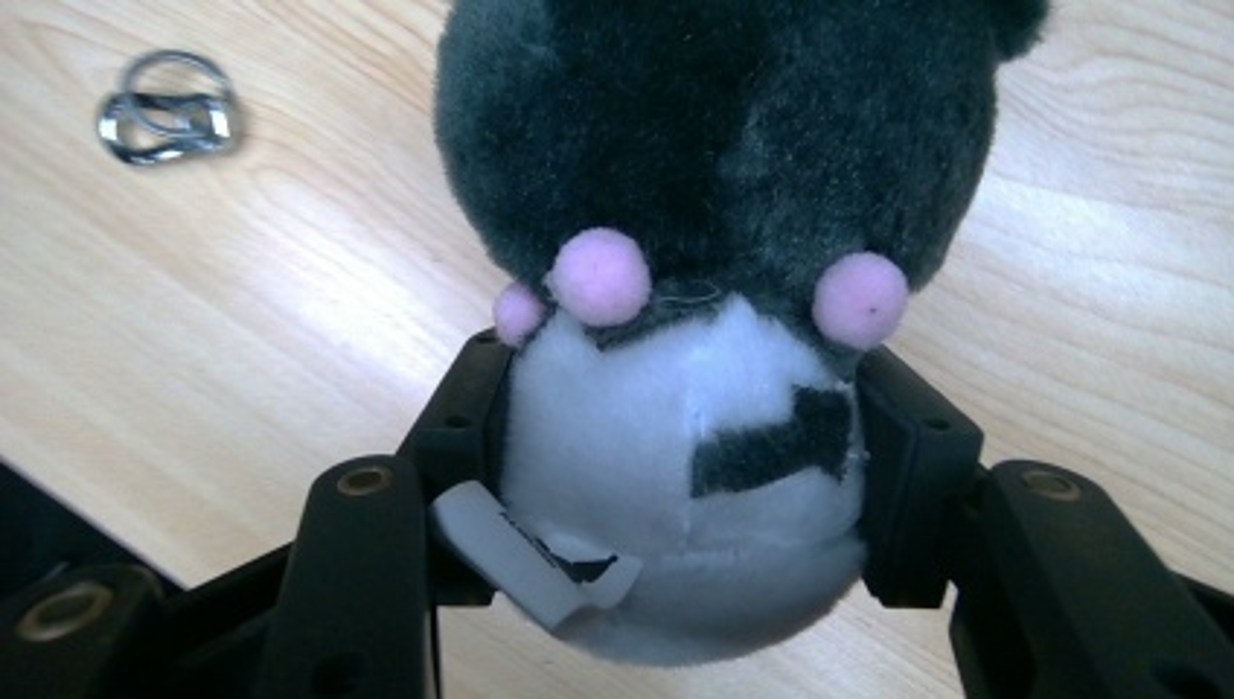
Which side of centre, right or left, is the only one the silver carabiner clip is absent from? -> right
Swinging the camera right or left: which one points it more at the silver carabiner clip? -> left
